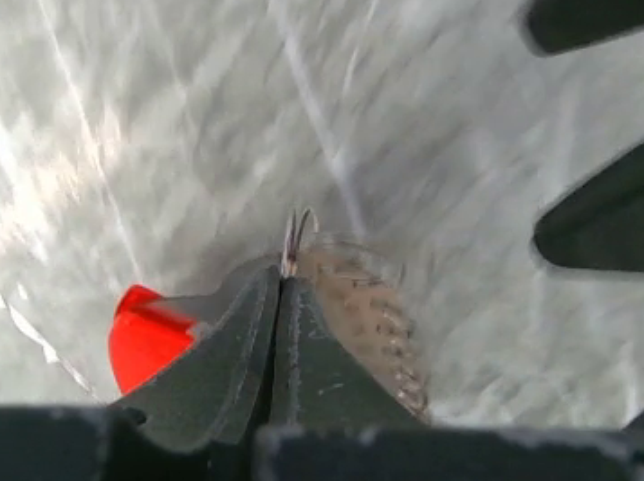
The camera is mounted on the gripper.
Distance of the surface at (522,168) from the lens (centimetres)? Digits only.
25.9

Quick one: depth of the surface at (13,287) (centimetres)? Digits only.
24.6

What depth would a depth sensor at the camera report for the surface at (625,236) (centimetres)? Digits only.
11.6

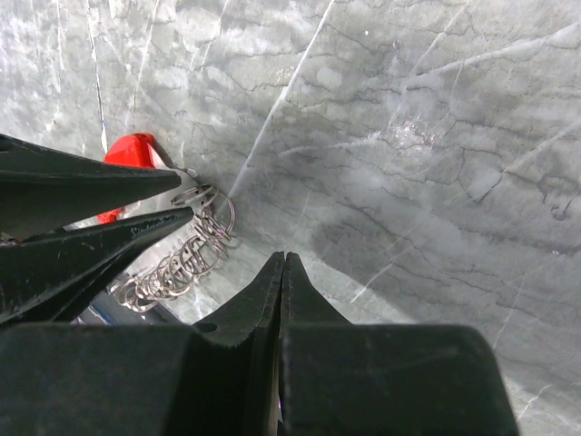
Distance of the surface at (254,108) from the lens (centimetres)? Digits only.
14.8

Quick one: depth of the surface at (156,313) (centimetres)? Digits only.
29.9

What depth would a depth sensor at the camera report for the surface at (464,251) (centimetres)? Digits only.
11.9

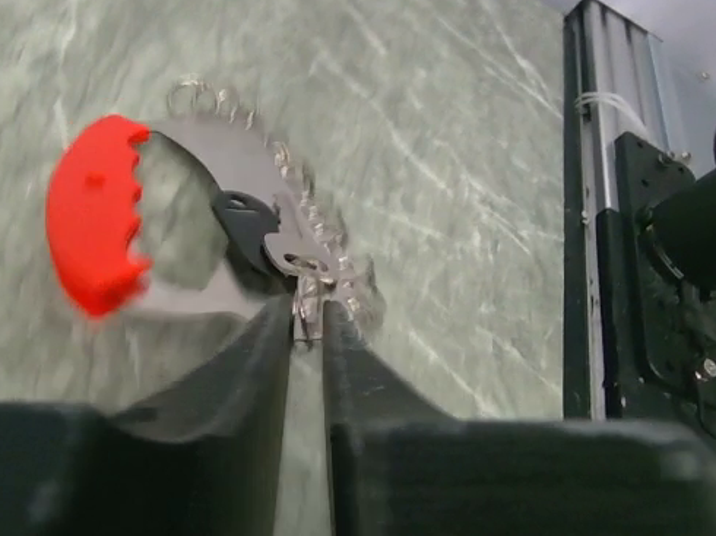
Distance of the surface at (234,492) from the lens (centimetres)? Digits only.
7.3

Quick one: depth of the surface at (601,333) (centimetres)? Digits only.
32.6

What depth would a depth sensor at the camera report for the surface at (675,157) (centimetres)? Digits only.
44.5

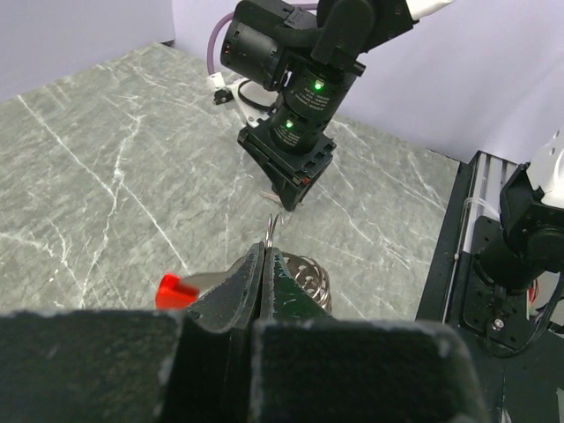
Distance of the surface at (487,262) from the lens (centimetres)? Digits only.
42.1

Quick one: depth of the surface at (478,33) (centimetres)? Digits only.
53.7

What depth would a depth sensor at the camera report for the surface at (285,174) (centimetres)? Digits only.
39.5

